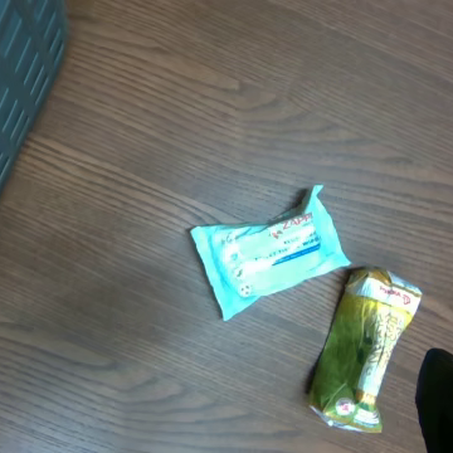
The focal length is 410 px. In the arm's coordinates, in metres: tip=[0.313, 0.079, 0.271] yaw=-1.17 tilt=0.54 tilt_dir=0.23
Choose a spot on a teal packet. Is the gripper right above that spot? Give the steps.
Teal packet: pixel (261, 257)
Spot straight below the gripper: (163, 288)
Gap right in the image ≈ 0.082 m
Gap up in the image ≈ 0.029 m
Image right, in the arm's axes = (cos(yaw), sin(yaw)) = (cos(-1.17), sin(-1.17)) = (0.390, -0.921)
Image up, in the arm's axes = (-sin(yaw), cos(yaw)) = (0.921, 0.390)
Move = gap right * image right + gap up * image up = 0.082 * (0.390, -0.921) + 0.029 * (0.921, 0.390) = (0.059, -0.064) m
Goal = tip + move = (0.313, 0.079) + (0.059, -0.064) = (0.372, 0.015) m
Distance to move = sqrt(0.059^2 + (-0.064)^2) = 0.087 m
Lined up (within 0.02 m)? 0.087 >= 0.02, so no
